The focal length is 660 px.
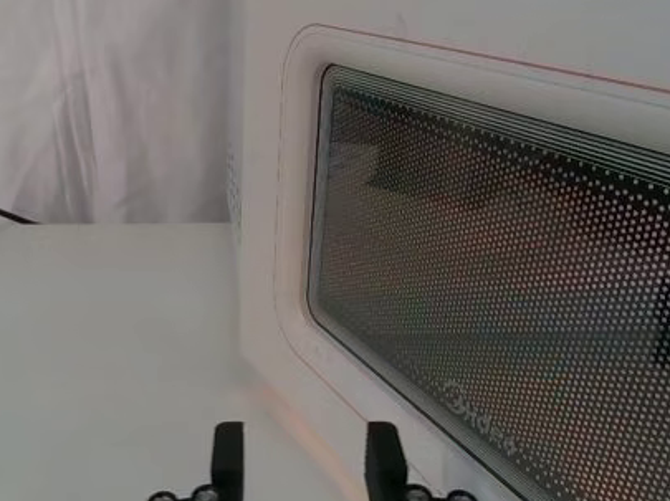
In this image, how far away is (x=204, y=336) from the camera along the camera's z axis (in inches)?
17.10

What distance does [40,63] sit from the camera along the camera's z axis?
586 millimetres

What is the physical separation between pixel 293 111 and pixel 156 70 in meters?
0.371

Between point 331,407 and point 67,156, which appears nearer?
point 331,407

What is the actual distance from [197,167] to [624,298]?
52.5 cm

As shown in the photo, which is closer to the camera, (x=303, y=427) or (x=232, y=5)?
(x=303, y=427)

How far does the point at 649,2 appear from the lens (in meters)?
0.161

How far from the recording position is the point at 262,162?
32.2 cm

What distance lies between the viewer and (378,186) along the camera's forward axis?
0.263m

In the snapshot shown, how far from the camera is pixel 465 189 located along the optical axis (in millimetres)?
226

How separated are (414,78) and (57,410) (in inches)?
10.42

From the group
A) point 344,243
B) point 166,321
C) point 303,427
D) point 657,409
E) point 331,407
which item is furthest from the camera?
point 166,321

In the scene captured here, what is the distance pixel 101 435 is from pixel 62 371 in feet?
0.228

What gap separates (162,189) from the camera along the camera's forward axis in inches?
25.79

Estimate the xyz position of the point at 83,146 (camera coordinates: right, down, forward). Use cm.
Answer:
(-24.9, -10.3, 62.3)

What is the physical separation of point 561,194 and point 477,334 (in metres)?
0.060

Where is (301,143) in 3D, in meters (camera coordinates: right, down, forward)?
(-0.016, -0.049, 0.296)

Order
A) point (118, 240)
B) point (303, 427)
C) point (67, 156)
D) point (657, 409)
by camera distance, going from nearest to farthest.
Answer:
point (657, 409) < point (303, 427) < point (118, 240) < point (67, 156)

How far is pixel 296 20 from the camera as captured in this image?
0.277 m

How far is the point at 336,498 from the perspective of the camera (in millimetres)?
313

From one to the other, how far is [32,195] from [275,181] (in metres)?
0.418

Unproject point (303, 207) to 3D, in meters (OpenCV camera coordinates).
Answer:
(-0.015, -0.020, 0.307)

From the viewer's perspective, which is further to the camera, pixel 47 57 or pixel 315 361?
pixel 47 57
